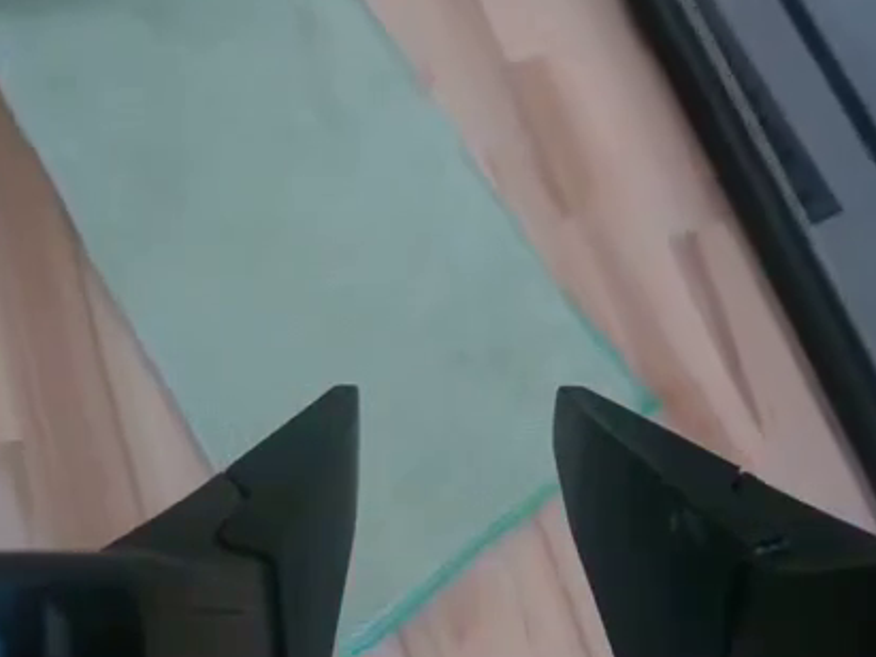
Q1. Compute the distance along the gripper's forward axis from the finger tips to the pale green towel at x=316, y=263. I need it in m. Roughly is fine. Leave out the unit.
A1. 0.19

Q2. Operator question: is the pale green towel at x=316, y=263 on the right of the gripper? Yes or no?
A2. No

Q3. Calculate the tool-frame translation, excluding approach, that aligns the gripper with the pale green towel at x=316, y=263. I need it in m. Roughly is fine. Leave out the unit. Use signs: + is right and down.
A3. [-0.05, 0.04]

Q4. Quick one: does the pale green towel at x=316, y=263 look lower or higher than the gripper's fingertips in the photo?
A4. Higher

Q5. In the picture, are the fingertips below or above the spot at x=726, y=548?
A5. Above

